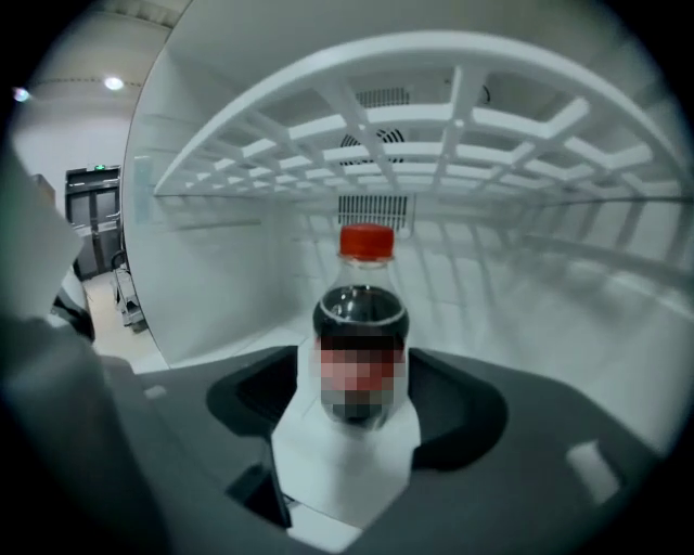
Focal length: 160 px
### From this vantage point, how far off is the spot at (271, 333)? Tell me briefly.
Roughly 22.7 cm from the viewpoint.

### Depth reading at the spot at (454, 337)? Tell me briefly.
I'd say 18.0 cm.

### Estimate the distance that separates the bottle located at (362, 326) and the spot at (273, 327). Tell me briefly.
Approximately 20.2 cm.

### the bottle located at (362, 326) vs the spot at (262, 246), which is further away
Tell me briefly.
the spot at (262, 246)

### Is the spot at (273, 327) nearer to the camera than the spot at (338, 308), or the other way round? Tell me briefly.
Pretty sure it's the spot at (338, 308).

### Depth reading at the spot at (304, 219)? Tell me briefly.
23.3 cm from the camera.

